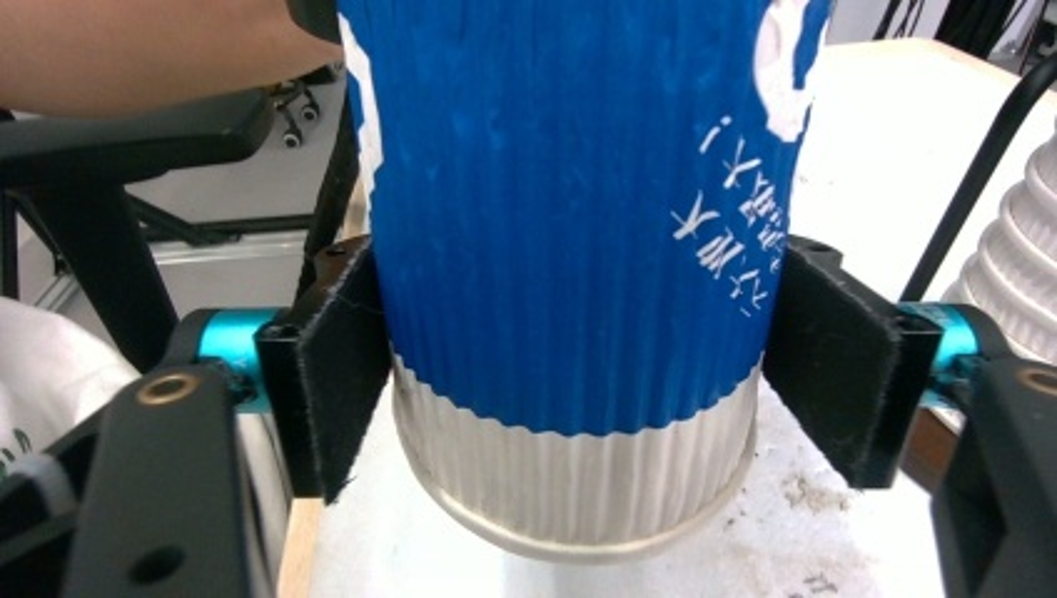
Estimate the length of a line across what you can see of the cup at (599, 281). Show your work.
True size ≈ 6.2 cm
Edges: (380, 281), (776, 281)
Size in the image = 776 − 380 = 396 px
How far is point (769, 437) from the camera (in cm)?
20.9
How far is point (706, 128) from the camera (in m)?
0.062
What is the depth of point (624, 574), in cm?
17.6
